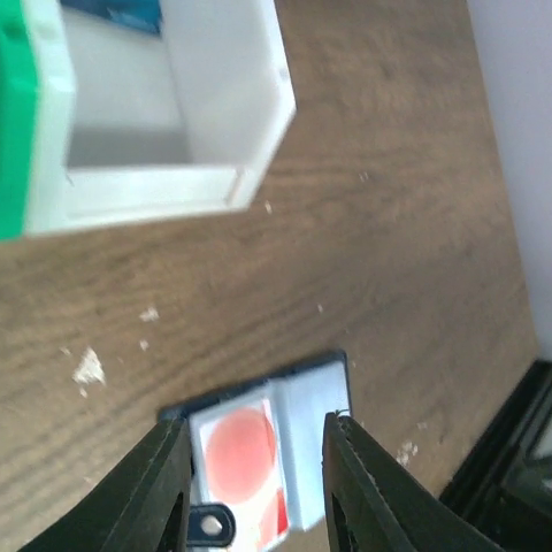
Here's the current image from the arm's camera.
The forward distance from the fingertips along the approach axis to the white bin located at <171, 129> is 0.20 meters.
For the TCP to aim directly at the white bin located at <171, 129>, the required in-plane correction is 0.05 meters left and 0.04 meters up.
